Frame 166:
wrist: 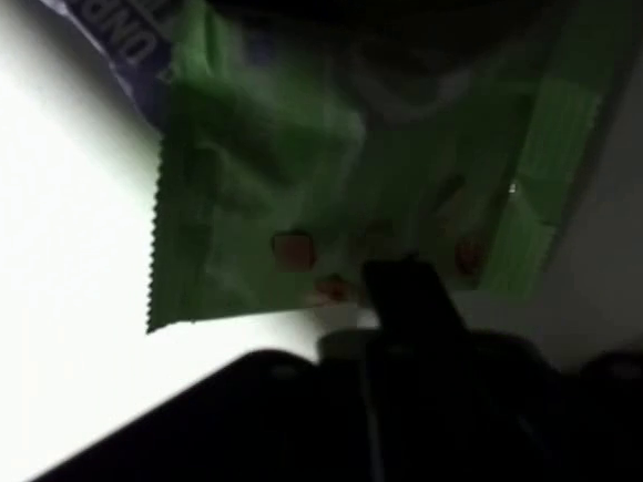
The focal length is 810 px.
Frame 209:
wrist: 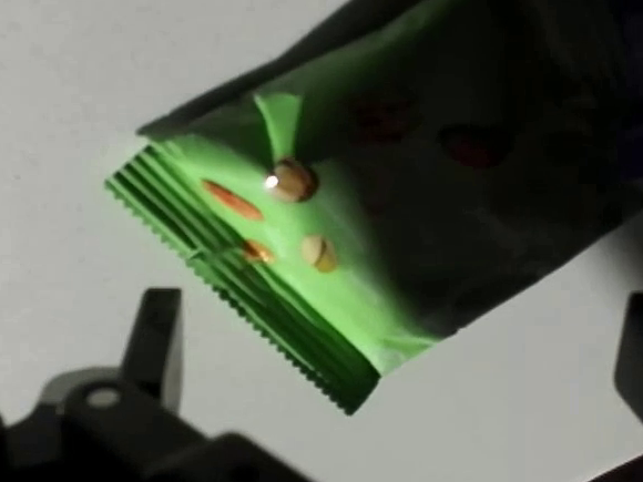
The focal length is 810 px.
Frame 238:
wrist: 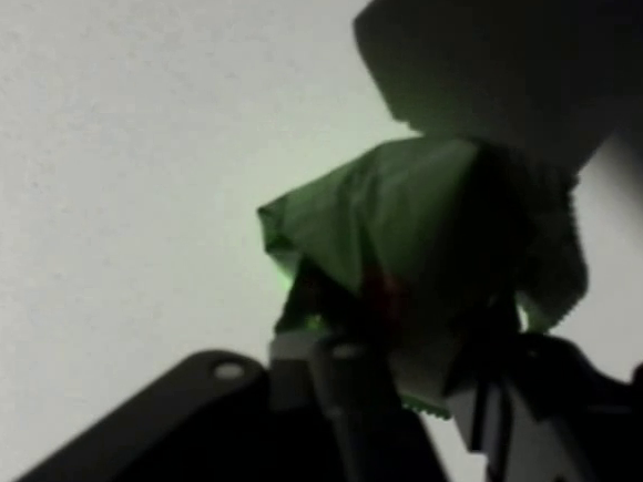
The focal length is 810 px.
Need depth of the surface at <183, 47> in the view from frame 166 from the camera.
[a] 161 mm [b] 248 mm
a
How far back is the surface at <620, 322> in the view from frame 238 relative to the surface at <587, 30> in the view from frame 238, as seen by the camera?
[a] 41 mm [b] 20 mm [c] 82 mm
c
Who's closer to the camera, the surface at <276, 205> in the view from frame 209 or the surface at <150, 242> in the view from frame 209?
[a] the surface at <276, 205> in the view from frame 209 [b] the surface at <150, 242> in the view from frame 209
a
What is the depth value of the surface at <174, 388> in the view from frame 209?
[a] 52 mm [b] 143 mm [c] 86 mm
b
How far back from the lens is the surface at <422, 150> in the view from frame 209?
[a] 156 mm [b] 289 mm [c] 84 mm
a
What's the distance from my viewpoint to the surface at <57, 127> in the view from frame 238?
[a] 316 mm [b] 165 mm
b
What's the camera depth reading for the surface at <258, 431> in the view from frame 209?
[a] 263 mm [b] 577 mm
a
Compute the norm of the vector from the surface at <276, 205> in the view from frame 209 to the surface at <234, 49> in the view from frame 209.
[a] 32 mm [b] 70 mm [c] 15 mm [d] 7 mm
a
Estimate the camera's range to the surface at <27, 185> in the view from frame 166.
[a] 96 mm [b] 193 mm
b
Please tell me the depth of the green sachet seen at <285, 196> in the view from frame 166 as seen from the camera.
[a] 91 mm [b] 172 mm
b
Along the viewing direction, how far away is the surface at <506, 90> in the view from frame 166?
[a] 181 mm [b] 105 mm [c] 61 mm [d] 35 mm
a
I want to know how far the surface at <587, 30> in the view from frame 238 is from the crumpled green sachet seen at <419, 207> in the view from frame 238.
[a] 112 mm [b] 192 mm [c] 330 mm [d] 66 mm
d
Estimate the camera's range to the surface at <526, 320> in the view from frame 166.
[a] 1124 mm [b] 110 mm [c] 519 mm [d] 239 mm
d
